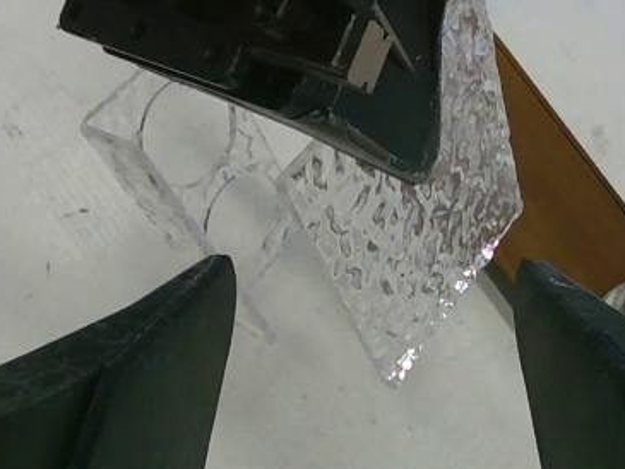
What's the 3D distance the point at <413, 149> to the point at <255, 308>? 197 mm
What's the 3D distance the point at <605, 427> to the point at <624, 360>? 10 mm
What's the 3D distance the point at <271, 341> to the point at <228, 278>? 202 mm
is the point at <271, 341> behind the point at <310, 52> depth-wise
Answer yes or no. yes
Out of the point at <413, 149> and the point at <255, 308>, which is closer in? the point at <413, 149>
Can you tell how far the point at <624, 360> is from the camera? 86 mm
